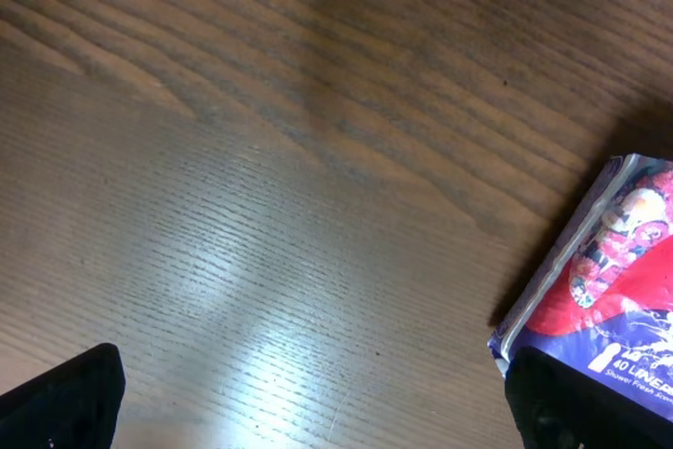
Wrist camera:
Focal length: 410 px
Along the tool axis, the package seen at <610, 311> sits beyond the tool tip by 0.071 meters.
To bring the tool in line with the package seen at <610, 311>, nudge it right.
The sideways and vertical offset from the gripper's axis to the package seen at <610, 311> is 0.132 meters right and 0.039 meters down.
